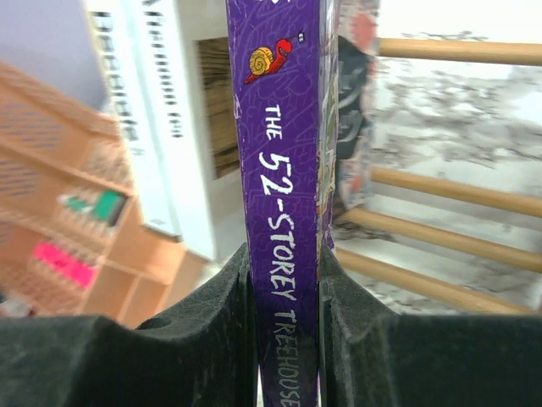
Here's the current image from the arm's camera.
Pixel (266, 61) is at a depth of 3 inches.
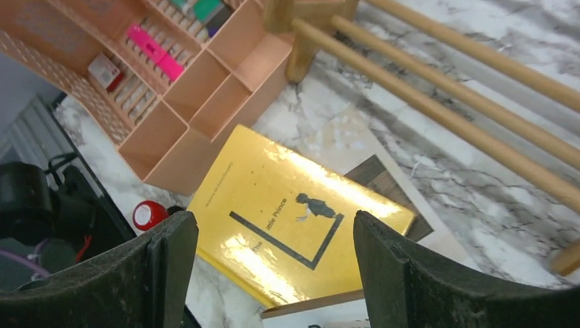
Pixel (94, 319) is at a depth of 3 inches.
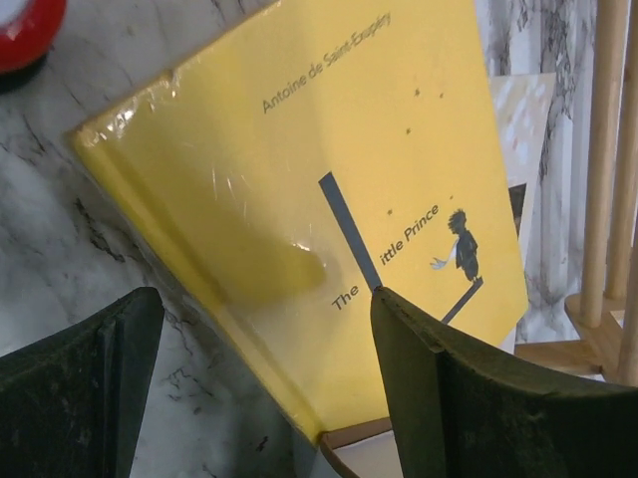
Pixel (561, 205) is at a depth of 15 inches.
